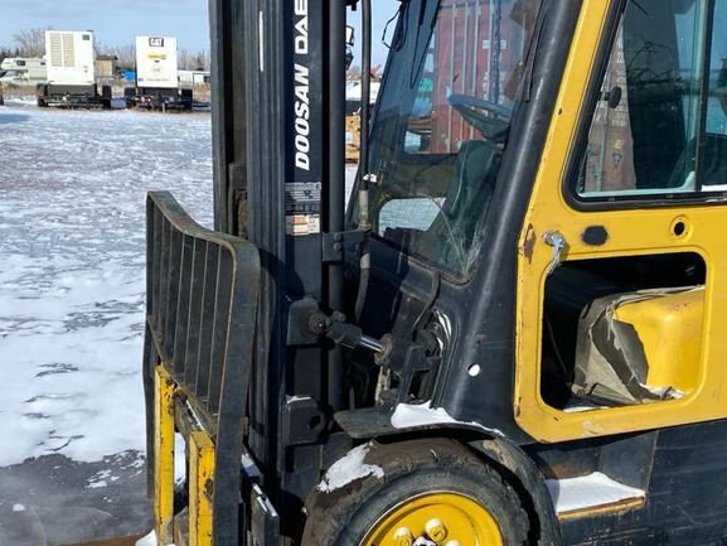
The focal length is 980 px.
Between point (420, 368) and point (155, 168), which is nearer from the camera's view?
point (420, 368)

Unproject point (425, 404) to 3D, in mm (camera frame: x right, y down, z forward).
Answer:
(213, 451, 3364)

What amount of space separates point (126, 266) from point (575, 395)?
7665 mm

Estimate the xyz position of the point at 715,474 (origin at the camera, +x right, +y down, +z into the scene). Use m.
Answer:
(1.38, 0.79, 3.80)

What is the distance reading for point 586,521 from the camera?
11.8ft

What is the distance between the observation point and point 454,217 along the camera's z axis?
3.52m

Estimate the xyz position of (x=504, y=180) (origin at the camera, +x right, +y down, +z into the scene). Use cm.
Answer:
(46, -30, 319)

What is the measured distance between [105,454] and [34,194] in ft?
39.3

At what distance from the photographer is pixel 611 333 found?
3770 mm

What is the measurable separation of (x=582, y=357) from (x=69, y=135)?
28240 millimetres

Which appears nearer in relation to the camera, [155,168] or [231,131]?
[231,131]

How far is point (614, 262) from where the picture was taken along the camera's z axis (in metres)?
4.17

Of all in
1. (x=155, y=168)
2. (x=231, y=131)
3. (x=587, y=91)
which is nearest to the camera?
(x=587, y=91)

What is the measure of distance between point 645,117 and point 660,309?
734mm

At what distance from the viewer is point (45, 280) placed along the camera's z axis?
988cm

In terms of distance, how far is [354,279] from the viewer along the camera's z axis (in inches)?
154

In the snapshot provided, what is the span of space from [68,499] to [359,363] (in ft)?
6.72

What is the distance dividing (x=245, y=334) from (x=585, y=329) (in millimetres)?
1490

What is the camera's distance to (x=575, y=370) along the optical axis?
3.96 meters

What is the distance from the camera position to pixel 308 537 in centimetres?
332

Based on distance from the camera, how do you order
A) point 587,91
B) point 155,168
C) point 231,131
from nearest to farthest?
point 587,91 < point 231,131 < point 155,168

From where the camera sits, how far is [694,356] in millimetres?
3590
